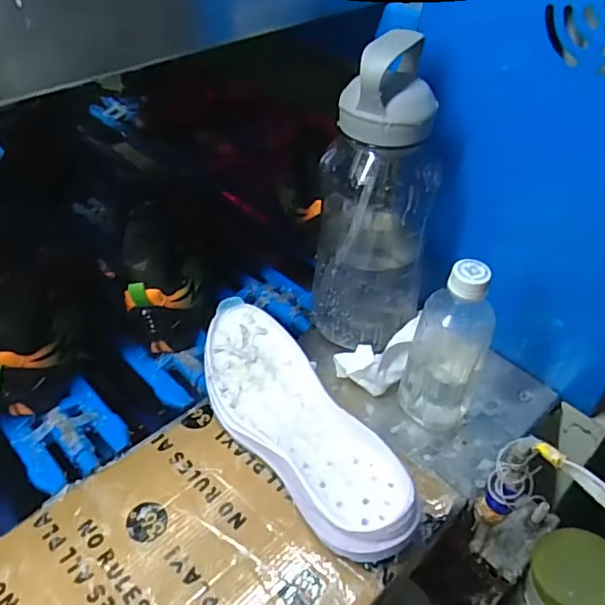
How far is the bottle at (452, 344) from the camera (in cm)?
48.7
